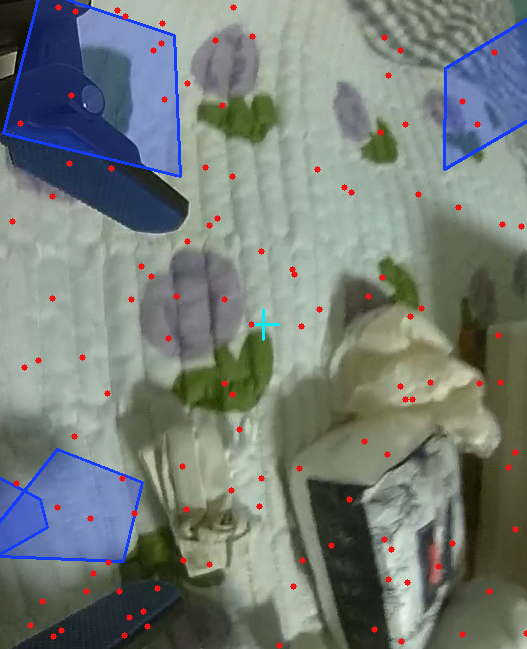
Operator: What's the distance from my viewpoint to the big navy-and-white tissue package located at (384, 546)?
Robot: 144 millimetres.
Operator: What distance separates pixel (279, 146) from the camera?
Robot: Depth: 214 millimetres.
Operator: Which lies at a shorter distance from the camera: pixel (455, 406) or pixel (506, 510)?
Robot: I'd say pixel (455, 406).
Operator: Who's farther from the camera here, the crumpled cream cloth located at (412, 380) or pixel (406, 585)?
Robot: The crumpled cream cloth located at (412, 380) is farther.
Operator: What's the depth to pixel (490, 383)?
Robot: Pixel (490, 383) sits about 241 millimetres away.
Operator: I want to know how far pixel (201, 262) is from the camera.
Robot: Looks like 182 millimetres.
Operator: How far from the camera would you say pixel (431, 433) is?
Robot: Roughly 178 millimetres from the viewpoint.
